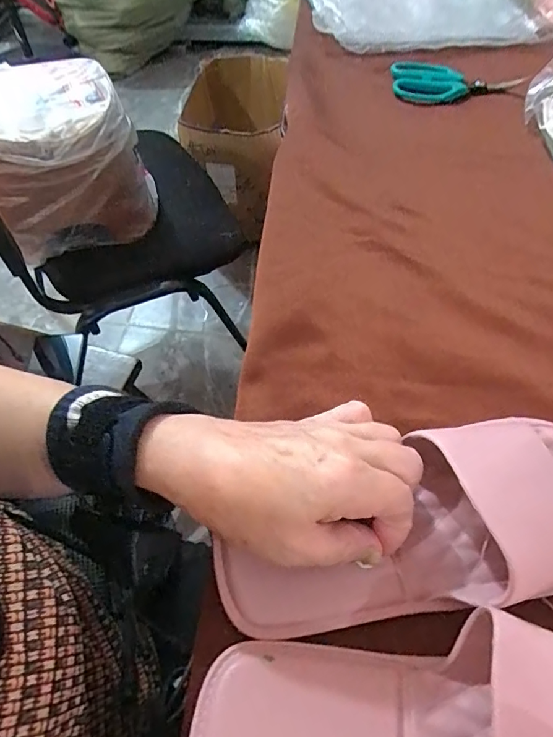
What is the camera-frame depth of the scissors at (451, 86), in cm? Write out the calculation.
Edges: (390, 70), (528, 82)
Actual size parallel to the image plane ~ 15.8 cm
Size in the image = sqrt((528 - 390)**2 + (82 - 70)**2) = 139 px
Focal length ~ 470 px
Distance from the camera = focal length * actual size / size in the image = 470 * 15.8 / 139 = 53.4 cm
